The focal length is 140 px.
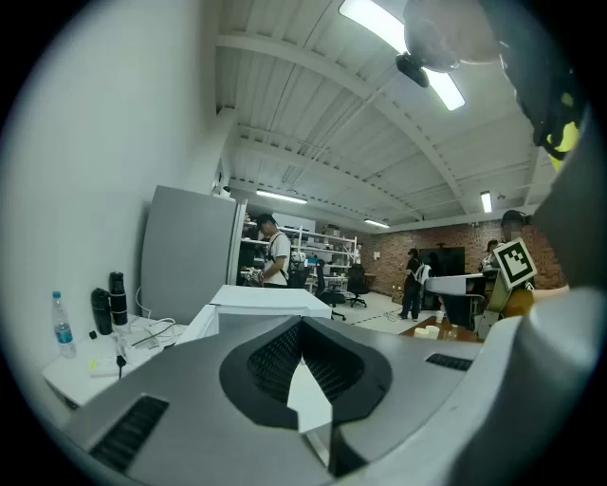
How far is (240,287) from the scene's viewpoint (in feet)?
2.248

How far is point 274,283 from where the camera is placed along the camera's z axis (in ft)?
4.843

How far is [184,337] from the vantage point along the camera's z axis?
0.692 feet

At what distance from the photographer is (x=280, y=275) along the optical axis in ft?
4.869

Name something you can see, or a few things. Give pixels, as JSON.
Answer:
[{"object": "microwave", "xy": [266, 301]}]

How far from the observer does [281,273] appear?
1.487 metres

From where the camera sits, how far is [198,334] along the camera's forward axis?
244 mm
